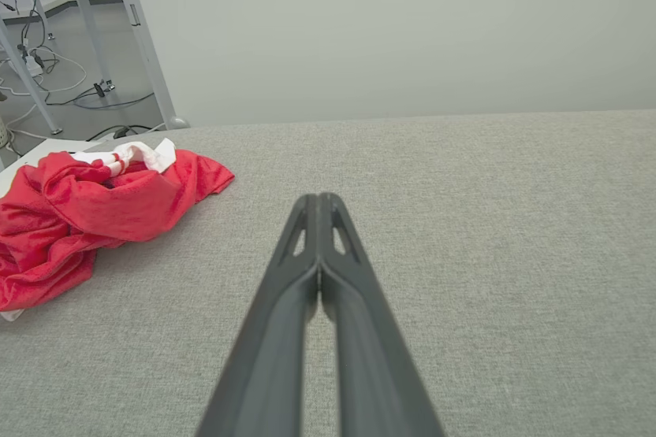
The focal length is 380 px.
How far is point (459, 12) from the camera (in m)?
0.579
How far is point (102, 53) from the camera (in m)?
1.469
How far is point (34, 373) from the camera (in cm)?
23.7
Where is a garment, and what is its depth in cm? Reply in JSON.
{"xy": [81, 205], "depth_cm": 24.4}
